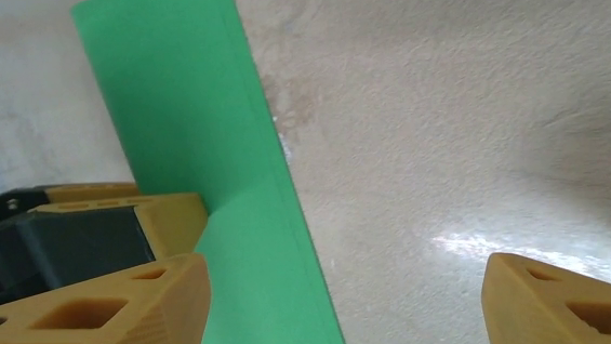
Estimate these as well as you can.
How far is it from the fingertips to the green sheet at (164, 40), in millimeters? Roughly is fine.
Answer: About 147 mm
